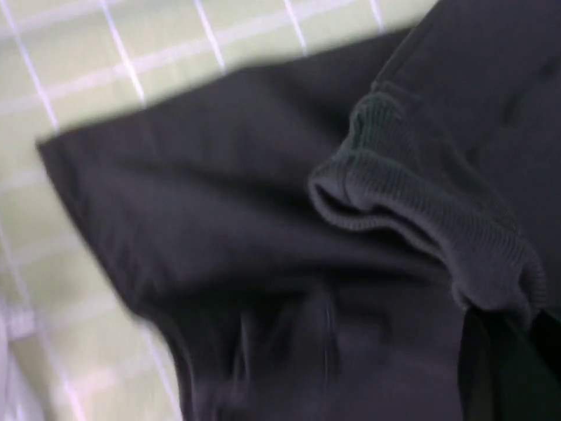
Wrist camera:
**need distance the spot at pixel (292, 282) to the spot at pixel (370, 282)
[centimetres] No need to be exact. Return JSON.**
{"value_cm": 4}

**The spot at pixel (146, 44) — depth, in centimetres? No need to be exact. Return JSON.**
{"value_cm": 29}

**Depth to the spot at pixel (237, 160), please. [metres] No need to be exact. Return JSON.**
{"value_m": 0.29}

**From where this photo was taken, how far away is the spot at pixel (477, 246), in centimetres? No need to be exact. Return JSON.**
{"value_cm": 11}

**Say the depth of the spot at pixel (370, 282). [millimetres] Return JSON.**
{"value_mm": 287}

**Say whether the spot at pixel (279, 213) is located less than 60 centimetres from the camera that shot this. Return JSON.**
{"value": true}

